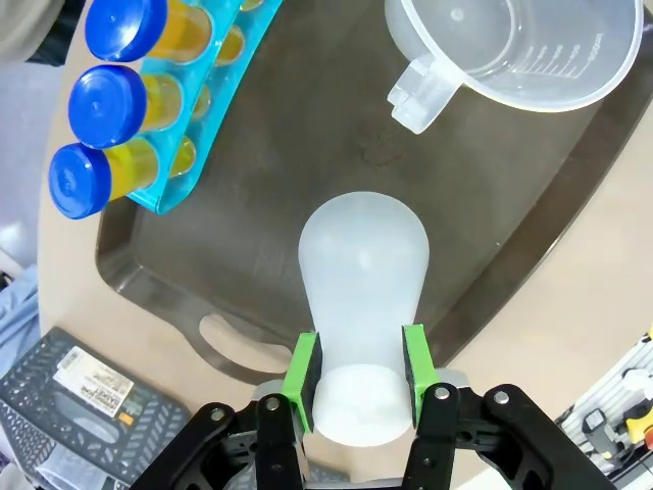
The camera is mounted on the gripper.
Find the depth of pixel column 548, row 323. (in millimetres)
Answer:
285mm
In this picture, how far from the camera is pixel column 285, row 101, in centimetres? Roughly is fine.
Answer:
22cm
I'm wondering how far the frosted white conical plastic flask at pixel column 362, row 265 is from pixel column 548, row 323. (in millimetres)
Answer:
218mm
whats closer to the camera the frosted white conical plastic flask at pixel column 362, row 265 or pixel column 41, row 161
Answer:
The frosted white conical plastic flask at pixel column 362, row 265
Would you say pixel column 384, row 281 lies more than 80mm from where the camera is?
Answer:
Yep
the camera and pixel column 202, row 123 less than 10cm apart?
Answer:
Nope
